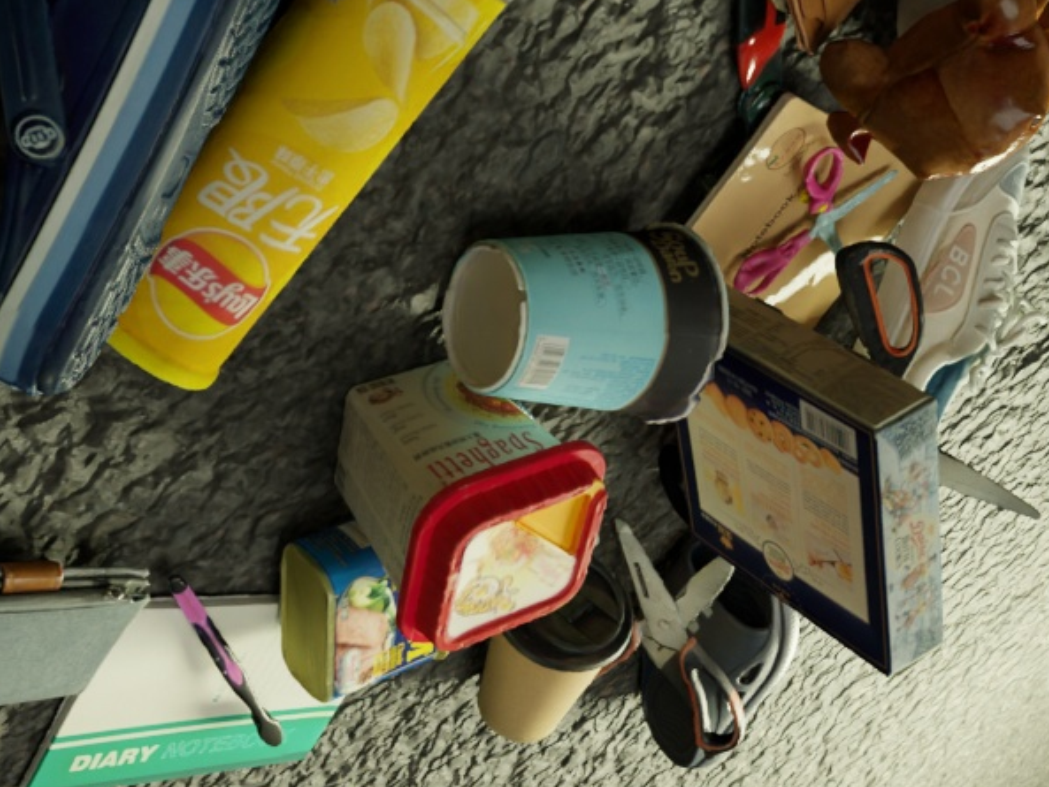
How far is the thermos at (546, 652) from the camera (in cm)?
108.2
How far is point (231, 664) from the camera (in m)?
0.912
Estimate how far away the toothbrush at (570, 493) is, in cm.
101.2
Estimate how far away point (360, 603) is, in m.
0.897
